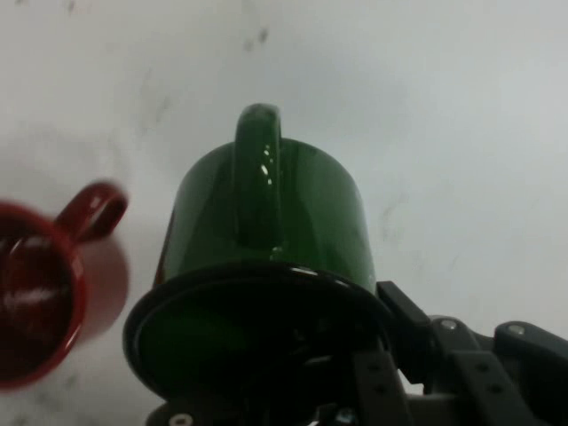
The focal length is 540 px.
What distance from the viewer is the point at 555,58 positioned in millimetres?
349

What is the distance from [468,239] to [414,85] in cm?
10.4

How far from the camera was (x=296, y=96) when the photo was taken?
35.1 cm

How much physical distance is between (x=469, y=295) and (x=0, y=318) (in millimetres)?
294

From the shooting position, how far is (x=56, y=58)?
35.3 cm

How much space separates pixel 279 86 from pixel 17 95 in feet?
0.56

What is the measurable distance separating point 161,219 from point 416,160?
17.0cm

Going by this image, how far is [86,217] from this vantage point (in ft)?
0.97

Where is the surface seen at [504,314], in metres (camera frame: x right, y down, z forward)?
(0.139, 0.065, 0.342)

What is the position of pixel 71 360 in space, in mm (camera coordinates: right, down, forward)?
(-139, 97, 355)

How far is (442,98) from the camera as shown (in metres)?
0.34

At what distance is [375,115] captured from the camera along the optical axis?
1.138 feet

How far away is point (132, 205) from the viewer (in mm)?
352

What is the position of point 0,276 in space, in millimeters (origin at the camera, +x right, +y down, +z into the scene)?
(-178, 40, 341)

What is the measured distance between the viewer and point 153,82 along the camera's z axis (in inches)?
13.84

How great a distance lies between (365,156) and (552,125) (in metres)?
0.12

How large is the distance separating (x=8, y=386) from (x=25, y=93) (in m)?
0.19

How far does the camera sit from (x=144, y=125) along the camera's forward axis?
13.83 inches
